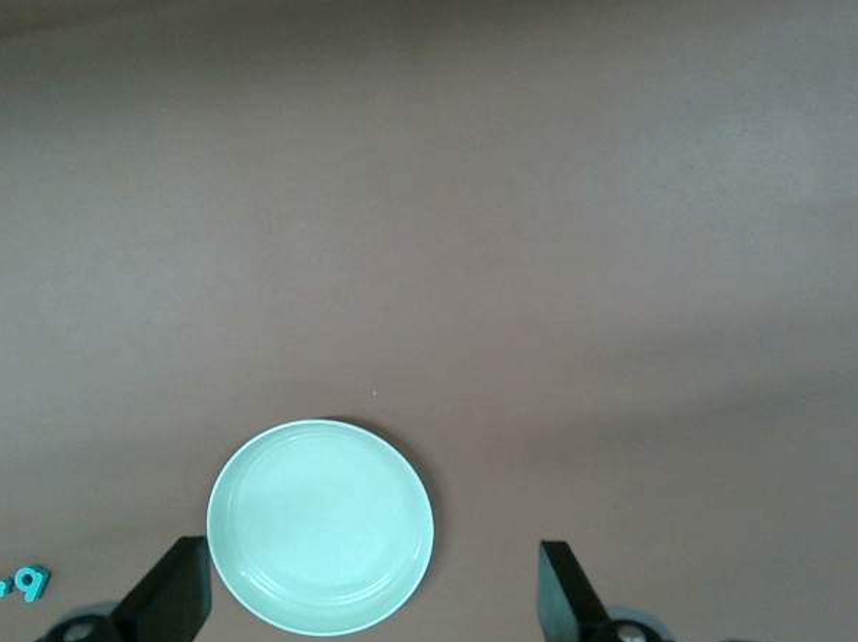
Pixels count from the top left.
Which way is the blue plate at (320, 527) from the gripper, left or right? From what I can see, left.
Estimate how much forward motion is left before the fingertips draw level with the blue plate at (320, 527). In cm, please. 33.3 centimetres from the fingertips.
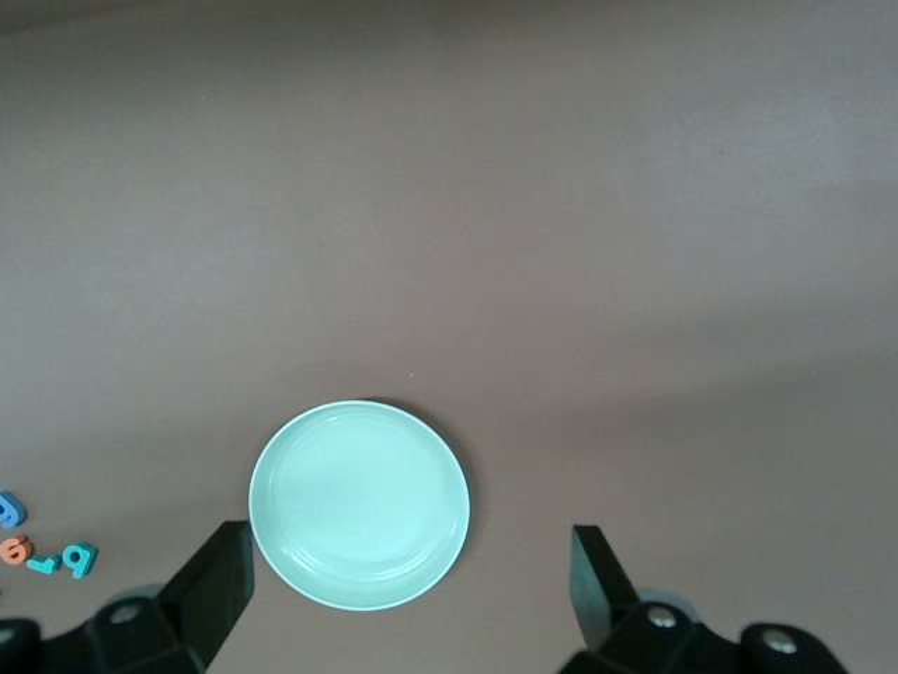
Which way is the blue plate at (359, 506) from the gripper, left or right? From what I can see, left.
Estimate how much forward motion is left before the fingertips draw level with the blue plate at (359, 506). In cm, please. 33.2 centimetres from the fingertips.
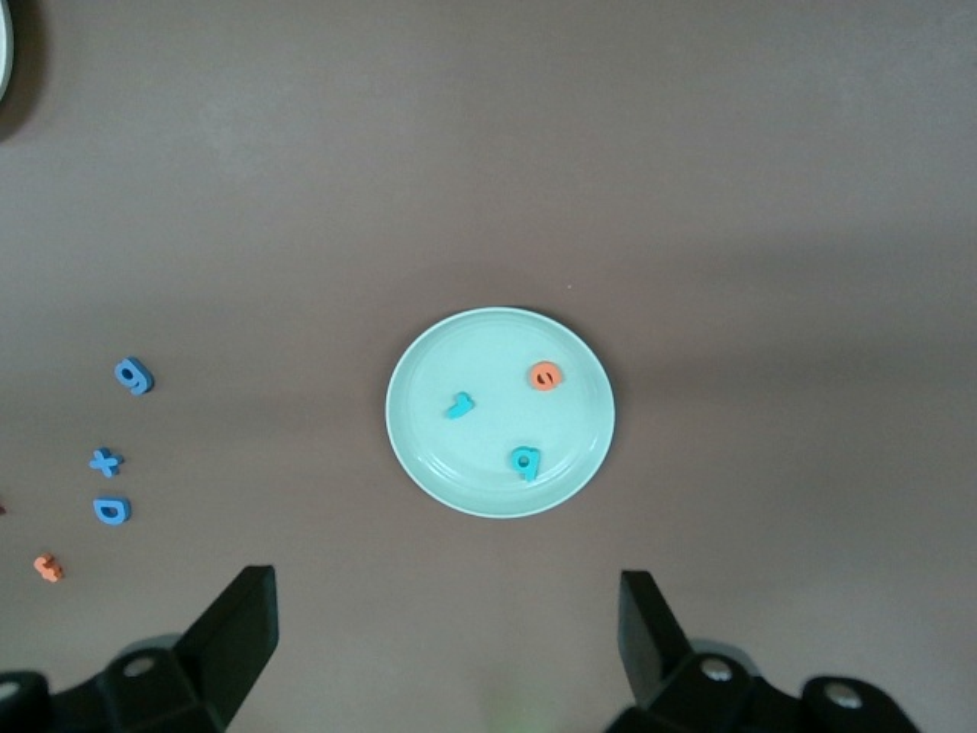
Estimate how much forward motion is left before the fingertips draw level with the blue plate at (480, 351). In cm, please. 35.9 centimetres from the fingertips.
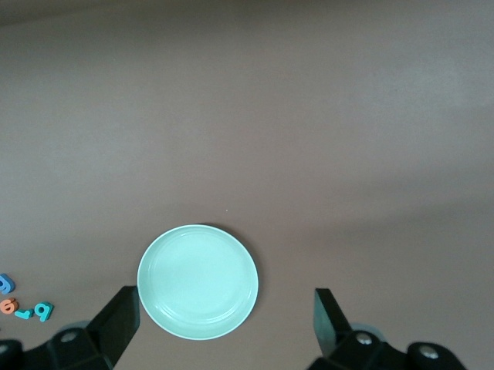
Estimate how much forward motion is left before the fingertips draw level with the blue plate at (197, 283). In cm, please. 33.2 centimetres from the fingertips.
